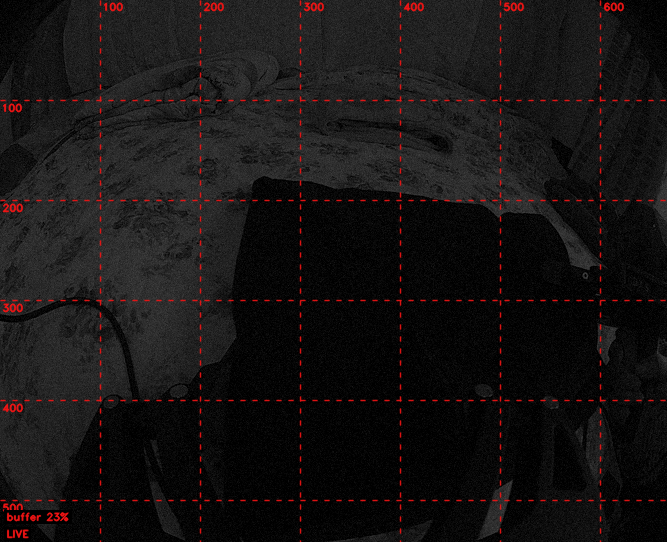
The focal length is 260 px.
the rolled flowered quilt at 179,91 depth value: 31 centimeters
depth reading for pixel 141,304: 12 centimeters
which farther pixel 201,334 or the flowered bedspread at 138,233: The flowered bedspread at 138,233
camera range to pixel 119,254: 13 centimeters
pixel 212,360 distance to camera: 11 centimeters
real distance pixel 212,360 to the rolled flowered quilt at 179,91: 47 centimeters
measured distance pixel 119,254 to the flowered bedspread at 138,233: 2 centimeters
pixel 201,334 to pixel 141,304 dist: 4 centimeters
